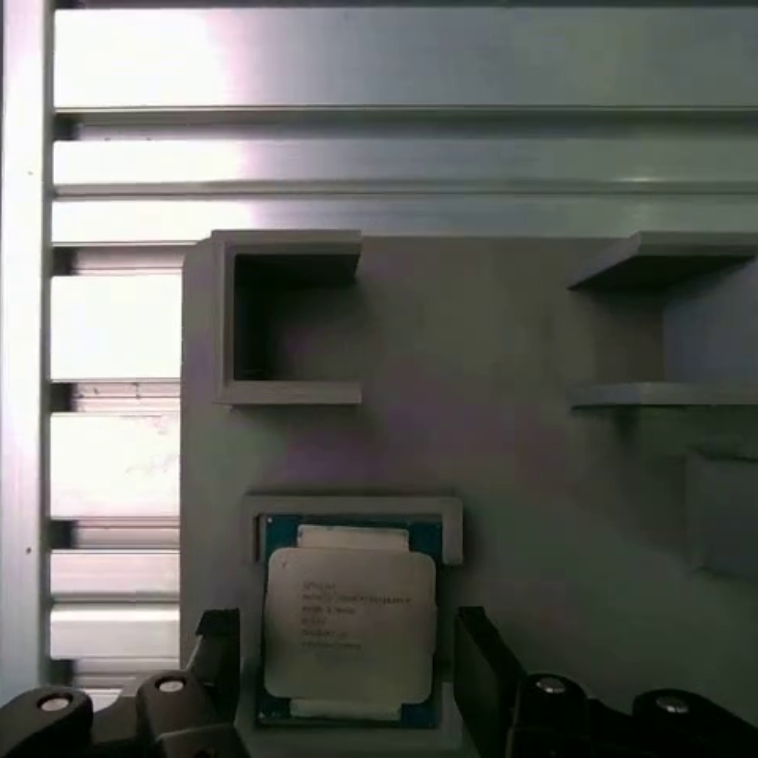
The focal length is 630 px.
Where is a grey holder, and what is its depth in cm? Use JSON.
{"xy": [711, 288], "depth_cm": 15.3}
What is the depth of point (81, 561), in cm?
18.2
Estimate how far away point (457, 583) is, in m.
0.173
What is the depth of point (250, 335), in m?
0.161
